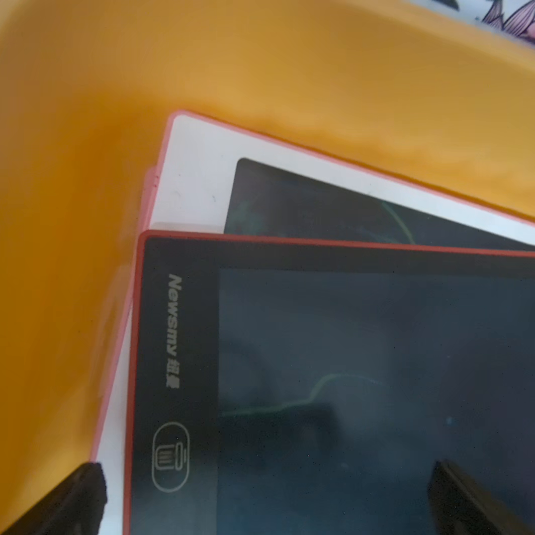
How far is the pink tablet at pixel [196, 171] from where the fingertips are? Tell me briefly.
106 millimetres away.
how far is the top tablet at pixel [398, 418] off the gripper centerline, left or right? Tell me briefly.
It's 53 millimetres to the right.
Forward gap along the gripper's pointing direction between gripper tips and the top tablet at pixel [398, 418]? Tell me briefly.
That'd be 41 millimetres.
